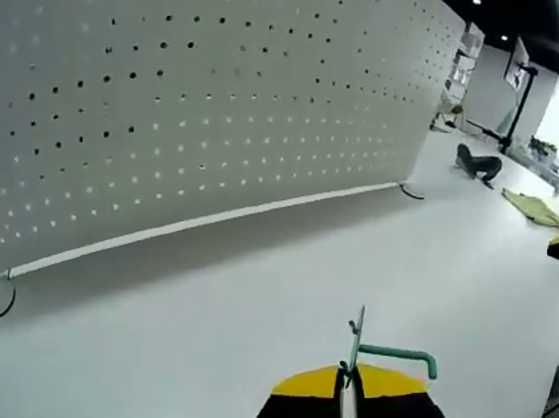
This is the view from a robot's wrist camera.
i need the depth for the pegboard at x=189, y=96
Close to 24.7cm.
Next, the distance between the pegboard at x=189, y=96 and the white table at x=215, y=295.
roughly 18.9cm
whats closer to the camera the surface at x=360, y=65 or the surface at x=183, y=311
The surface at x=183, y=311 is nearer the lens.
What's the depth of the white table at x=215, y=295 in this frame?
Around 25.2cm.
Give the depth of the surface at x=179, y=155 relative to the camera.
Roughly 27.7cm.
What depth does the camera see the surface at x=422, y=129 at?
It's roughly 47.2cm from the lens.
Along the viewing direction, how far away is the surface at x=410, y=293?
28.1cm, roughly.
